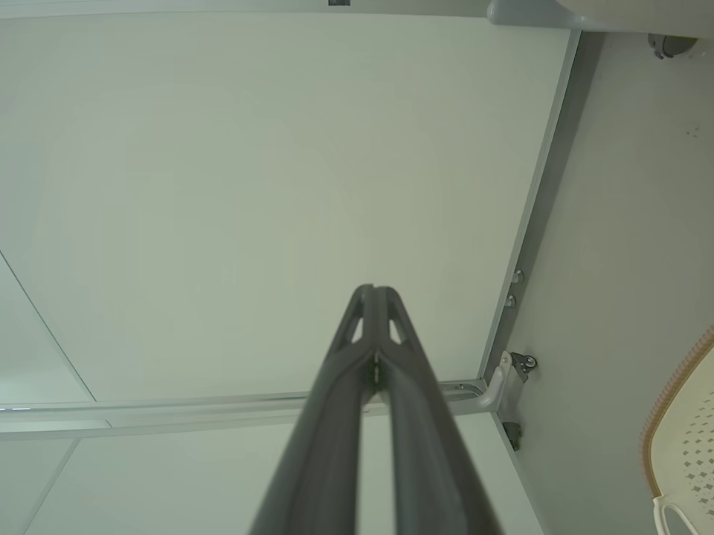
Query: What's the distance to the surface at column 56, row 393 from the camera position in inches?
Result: 41.0 inches, roughly.
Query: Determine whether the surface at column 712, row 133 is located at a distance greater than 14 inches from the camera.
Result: Yep.
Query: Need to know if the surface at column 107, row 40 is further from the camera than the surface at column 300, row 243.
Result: Nope.
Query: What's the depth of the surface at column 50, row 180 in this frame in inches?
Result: The depth is 27.9 inches.
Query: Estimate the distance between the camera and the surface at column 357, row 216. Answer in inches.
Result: Somewhere near 31.4 inches.
